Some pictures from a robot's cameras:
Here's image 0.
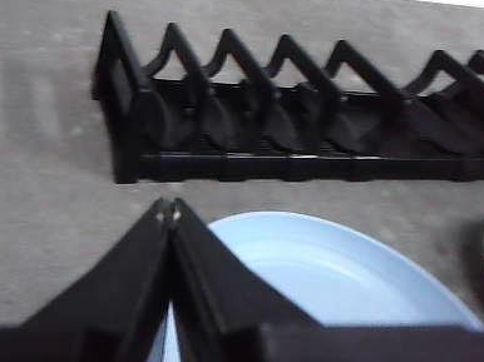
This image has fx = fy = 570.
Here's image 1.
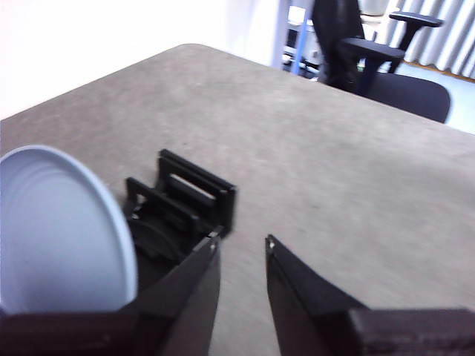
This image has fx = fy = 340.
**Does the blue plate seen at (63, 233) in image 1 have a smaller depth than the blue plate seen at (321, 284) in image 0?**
yes

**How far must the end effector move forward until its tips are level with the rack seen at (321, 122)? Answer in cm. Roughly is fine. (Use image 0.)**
29 cm

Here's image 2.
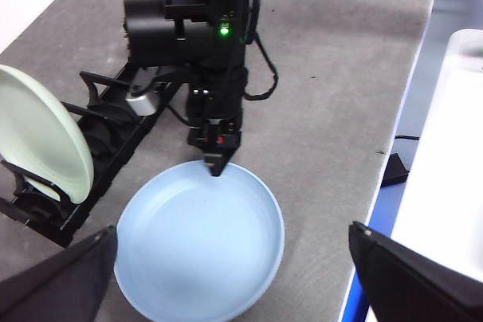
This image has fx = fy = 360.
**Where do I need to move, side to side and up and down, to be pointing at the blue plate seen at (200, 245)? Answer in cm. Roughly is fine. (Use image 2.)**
4 cm left, 17 cm down

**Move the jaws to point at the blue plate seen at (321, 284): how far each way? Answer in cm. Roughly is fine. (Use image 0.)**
10 cm right, 16 cm down

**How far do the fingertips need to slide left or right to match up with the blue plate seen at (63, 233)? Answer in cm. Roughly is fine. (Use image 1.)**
15 cm left

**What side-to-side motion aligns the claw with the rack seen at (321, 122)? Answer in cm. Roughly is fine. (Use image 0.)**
12 cm right

